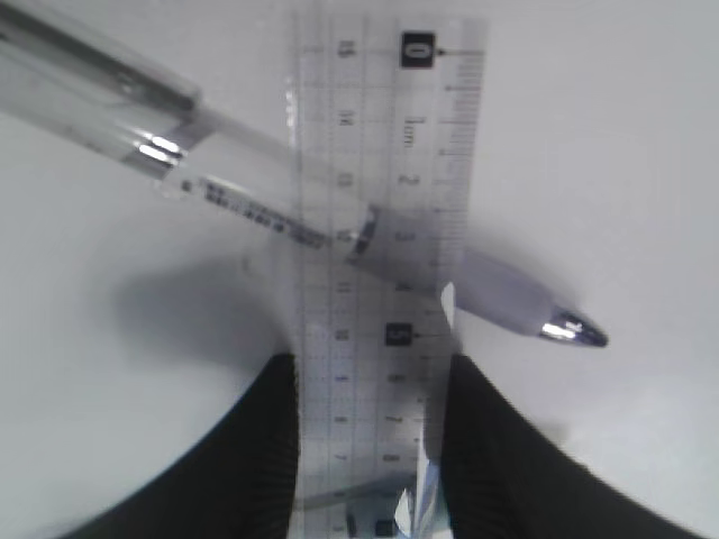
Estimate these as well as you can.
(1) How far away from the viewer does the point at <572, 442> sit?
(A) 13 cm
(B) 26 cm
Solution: (A)
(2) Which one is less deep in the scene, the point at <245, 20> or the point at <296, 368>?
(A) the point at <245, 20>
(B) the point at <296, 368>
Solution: (A)
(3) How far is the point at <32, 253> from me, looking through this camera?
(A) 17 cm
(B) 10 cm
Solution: (B)
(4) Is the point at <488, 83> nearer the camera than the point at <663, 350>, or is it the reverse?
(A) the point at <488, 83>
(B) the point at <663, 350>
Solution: (A)
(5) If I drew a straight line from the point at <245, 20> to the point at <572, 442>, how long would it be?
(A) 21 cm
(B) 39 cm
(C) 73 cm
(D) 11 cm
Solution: (D)
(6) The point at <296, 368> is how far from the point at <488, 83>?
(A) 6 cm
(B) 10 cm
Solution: (A)
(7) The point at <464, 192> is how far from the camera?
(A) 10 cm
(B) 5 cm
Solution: (A)
